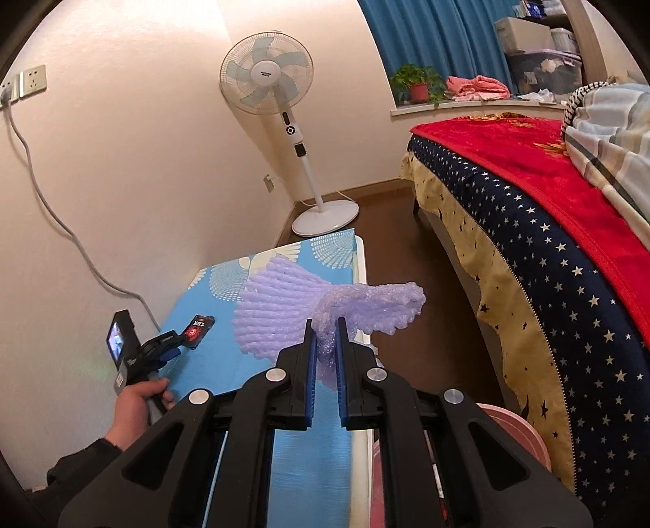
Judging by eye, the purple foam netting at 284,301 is 17.3 centimetres from the camera.
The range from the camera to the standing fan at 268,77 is 84.5 centimetres.
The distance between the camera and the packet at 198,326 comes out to 46.5 centimetres.
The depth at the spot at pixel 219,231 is 80.6 centimetres.
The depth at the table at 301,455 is 22.1 centimetres.
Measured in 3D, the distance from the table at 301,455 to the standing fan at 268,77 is 123.4 centimetres.
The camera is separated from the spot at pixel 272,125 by 129.9 centimetres.
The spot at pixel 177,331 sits 47.2 centimetres from the camera.
